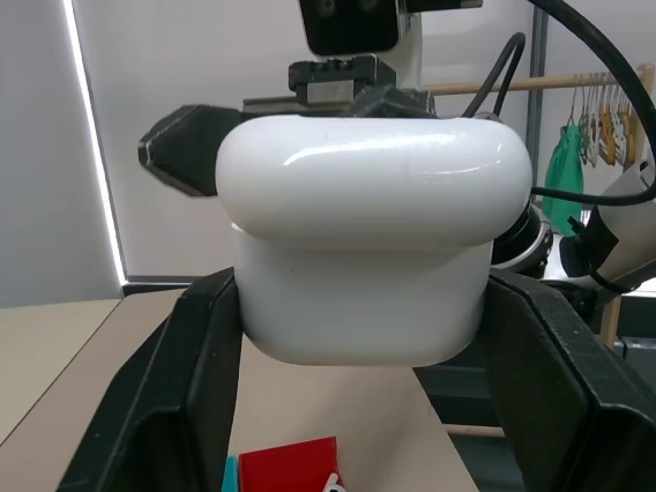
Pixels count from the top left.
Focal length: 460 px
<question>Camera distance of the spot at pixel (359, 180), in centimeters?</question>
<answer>7.1 centimeters</answer>
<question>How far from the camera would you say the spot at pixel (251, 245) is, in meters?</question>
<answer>0.084 meters</answer>
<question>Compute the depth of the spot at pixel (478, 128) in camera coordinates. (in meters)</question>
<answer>0.075 meters</answer>
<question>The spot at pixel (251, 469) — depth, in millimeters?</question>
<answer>307 millimeters</answer>
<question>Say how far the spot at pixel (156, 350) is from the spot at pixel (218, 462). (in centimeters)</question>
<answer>2.1 centimeters</answer>
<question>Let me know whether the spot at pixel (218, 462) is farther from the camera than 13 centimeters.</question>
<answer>No</answer>
